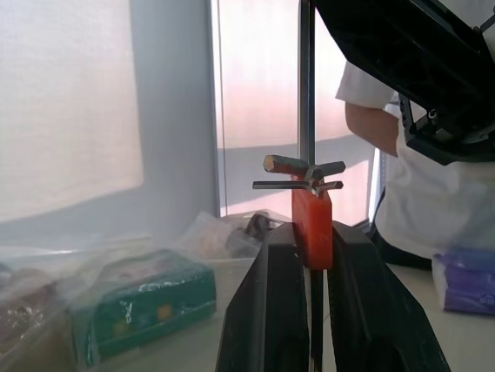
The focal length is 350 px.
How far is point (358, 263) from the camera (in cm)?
7.3
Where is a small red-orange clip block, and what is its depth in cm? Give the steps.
Location: (311, 210)
Opposite edges: (311, 193), (313, 269)
Apparent size = √((313 - 311)² + (269 - 193)²) = 76 px
Real size ≈ 1.9 cm
Distance from the camera = focal length × real size / apparent size = 350 × 1.9 / 76 = 8.8 cm
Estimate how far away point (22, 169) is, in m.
0.651
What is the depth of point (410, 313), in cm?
6.5
